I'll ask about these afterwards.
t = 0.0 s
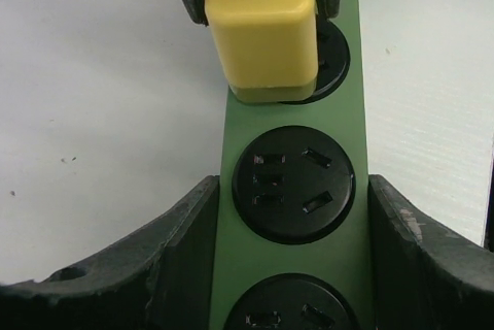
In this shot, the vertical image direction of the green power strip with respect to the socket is down.
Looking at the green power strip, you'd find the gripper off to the left in this shot.
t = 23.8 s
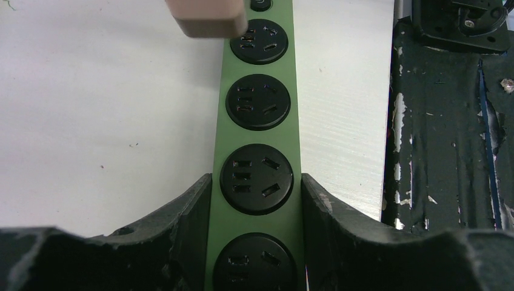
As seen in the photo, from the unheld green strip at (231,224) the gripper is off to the right.
